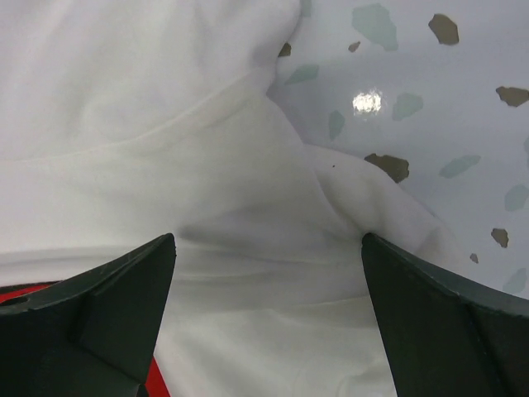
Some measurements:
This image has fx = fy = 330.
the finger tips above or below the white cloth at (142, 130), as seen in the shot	below
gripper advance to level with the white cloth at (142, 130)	3.9 cm
